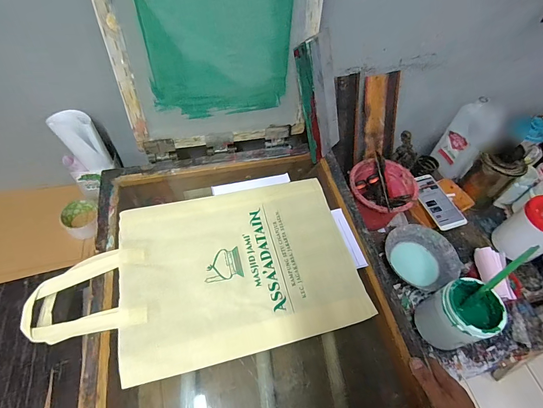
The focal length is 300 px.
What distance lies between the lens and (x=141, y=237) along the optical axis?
0.54 meters

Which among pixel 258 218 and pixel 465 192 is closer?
pixel 258 218

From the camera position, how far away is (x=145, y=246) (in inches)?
20.89

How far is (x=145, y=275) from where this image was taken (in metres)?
0.50

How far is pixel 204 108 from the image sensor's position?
0.60m

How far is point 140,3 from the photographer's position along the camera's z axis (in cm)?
45.8

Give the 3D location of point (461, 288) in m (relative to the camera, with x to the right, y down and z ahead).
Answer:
(0.363, 0.160, 0.577)

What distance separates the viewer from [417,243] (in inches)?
28.50

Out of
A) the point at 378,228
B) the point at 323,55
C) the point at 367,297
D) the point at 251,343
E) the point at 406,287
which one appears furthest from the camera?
the point at 378,228

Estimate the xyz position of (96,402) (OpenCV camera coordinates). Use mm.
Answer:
(-242, 274, 417)

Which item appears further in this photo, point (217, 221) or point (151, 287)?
point (217, 221)

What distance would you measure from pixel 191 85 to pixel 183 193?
0.881 ft

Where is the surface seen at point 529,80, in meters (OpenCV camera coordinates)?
(0.775, -0.371, 0.916)

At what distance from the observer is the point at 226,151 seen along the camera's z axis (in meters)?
0.68

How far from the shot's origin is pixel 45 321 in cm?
50.8

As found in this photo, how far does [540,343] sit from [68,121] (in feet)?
3.49

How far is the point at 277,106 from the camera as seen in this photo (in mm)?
633

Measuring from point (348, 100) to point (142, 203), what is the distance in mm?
554

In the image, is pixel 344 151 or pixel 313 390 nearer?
pixel 313 390

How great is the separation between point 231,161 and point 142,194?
22.4 cm

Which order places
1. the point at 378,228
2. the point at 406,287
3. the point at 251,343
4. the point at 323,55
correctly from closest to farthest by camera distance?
1. the point at 251,343
2. the point at 323,55
3. the point at 406,287
4. the point at 378,228

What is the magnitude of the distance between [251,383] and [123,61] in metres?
0.58

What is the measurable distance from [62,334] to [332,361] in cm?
44.8
